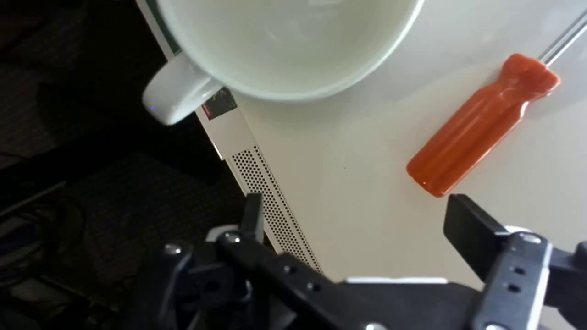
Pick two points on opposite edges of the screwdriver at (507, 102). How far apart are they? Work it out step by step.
Real size ≈ 2.4 cm
Edges: (490, 84), (522, 117)
Apparent size = √((522 − 490)² + (117 − 84)²) = 46 px
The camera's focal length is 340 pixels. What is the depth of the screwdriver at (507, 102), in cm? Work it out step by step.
Distance = focal length × real size ÷ apparent size = 340 × 2.4 ÷ 46 = 17.7 cm
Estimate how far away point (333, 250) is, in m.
0.258
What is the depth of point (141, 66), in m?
1.043
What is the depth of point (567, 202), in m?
0.224
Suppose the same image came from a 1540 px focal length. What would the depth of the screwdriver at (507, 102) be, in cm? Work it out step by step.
Distance = focal length × real size ÷ apparent size = 1540 × 2.4 ÷ 46 = 80.3 cm
